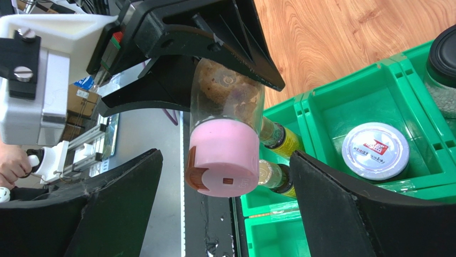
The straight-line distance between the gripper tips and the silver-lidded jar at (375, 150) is 0.183 metres.
